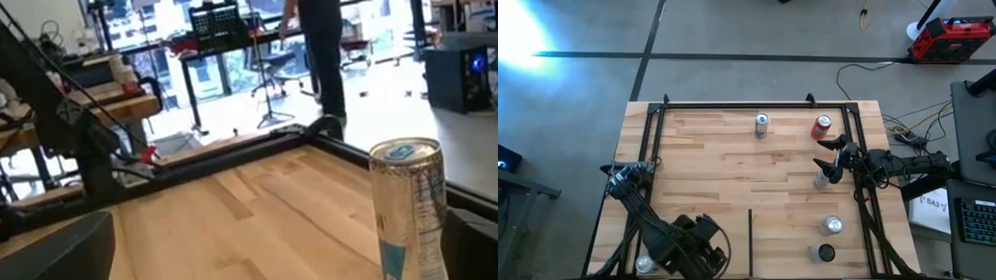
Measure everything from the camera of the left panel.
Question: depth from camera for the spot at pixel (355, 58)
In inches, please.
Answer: 183.4

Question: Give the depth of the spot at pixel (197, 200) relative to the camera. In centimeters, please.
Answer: 69.0

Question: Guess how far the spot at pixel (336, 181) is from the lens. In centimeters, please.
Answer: 65.3

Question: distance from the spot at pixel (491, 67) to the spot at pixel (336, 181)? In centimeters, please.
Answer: 352.9

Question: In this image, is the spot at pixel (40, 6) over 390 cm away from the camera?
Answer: No.

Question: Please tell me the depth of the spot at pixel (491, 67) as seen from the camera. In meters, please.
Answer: 3.635

